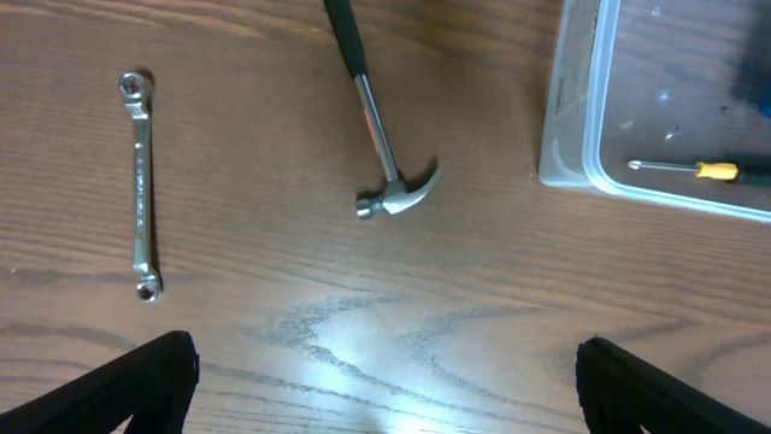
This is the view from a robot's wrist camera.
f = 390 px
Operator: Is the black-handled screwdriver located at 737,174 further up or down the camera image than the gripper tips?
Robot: up
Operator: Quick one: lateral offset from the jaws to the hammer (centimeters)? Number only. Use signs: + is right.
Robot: 0.5
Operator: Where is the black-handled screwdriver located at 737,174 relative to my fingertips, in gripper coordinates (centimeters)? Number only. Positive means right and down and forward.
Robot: 25.7, 2.4, 19.9
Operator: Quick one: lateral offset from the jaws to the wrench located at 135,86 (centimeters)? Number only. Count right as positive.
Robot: -18.7
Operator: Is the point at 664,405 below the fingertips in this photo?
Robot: yes
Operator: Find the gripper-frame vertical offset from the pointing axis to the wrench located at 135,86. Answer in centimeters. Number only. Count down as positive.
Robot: -3.3
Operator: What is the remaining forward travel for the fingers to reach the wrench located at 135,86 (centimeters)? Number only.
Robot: 22.9
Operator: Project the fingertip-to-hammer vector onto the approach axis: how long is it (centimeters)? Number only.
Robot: 18.6
